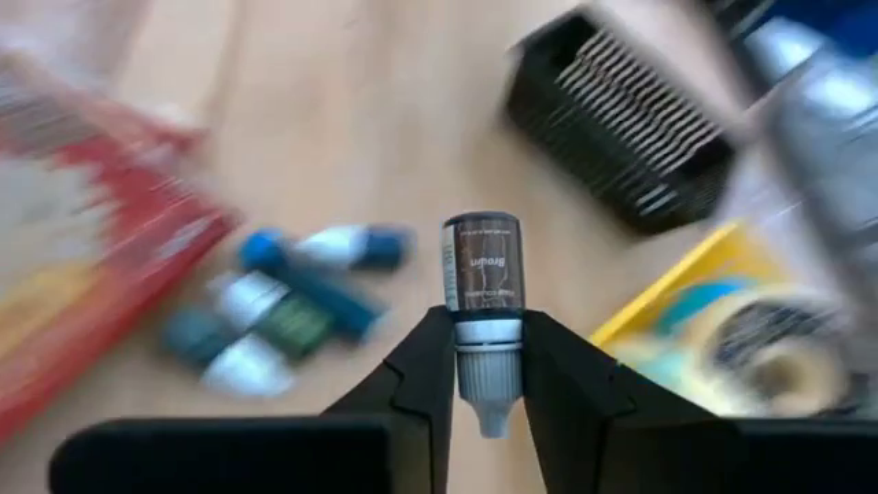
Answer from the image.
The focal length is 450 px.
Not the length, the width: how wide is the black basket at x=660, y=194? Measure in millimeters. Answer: 150 mm
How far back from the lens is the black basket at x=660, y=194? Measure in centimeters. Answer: 25.3 cm
